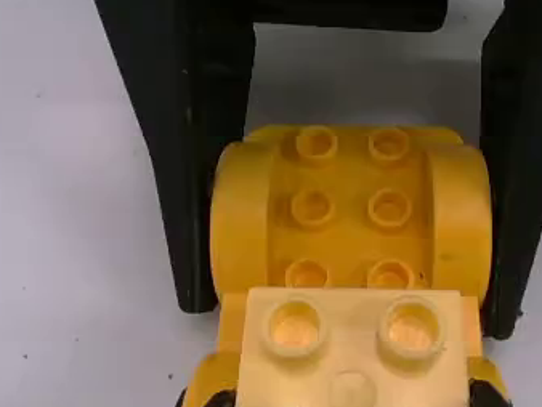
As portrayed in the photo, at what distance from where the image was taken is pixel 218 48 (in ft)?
0.433

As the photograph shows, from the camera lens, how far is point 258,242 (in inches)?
4.87

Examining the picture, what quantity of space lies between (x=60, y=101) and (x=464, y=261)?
0.411ft

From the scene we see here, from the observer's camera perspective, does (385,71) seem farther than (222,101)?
Yes

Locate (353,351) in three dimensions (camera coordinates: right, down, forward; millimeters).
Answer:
(12, 22, 91)

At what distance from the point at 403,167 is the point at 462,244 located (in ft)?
0.071

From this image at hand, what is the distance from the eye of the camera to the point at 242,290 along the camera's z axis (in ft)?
0.414

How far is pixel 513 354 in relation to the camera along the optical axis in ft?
0.445

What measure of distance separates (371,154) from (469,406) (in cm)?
5.9

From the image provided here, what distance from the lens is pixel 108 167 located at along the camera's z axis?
0.567 ft

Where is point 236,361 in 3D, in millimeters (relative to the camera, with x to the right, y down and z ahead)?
(-6, 29, 117)

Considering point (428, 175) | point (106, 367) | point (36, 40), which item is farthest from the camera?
point (36, 40)

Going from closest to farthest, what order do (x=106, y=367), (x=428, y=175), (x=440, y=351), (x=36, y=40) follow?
(x=440, y=351), (x=428, y=175), (x=106, y=367), (x=36, y=40)

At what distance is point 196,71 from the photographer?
11.8cm

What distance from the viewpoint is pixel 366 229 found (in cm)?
12.6

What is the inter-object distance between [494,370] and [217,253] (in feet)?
0.186

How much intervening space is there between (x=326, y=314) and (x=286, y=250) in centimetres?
3.4

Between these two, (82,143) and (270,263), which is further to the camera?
(82,143)

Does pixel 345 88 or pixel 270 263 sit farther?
pixel 345 88

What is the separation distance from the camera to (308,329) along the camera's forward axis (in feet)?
0.312

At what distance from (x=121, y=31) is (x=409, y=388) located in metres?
0.077

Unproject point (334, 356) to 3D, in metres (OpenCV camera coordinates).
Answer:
(0.009, 0.022, 0.091)

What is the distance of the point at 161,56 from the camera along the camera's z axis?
114mm
